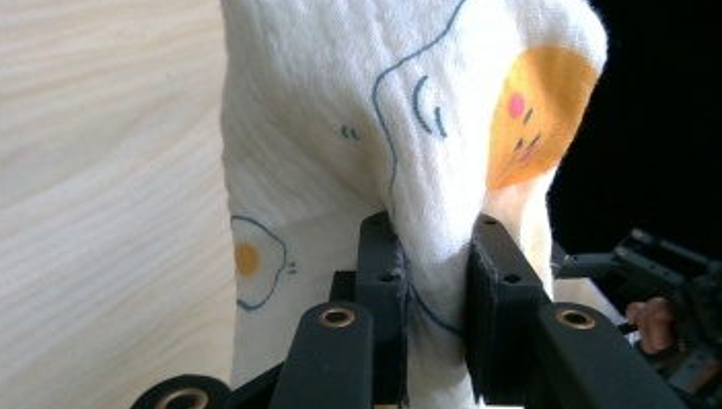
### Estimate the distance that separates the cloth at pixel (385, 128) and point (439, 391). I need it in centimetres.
5.8cm

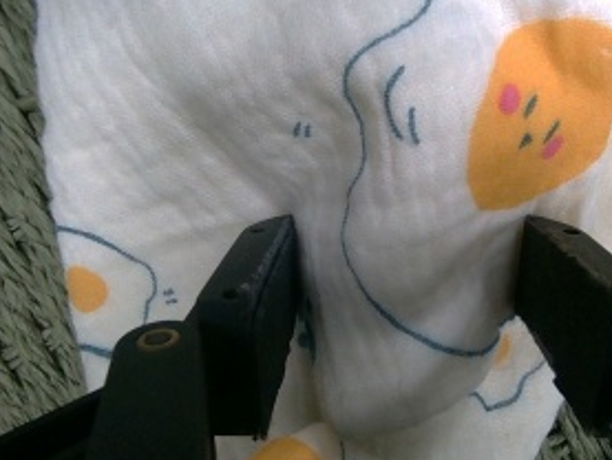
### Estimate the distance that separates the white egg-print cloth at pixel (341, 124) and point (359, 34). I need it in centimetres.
1.9cm

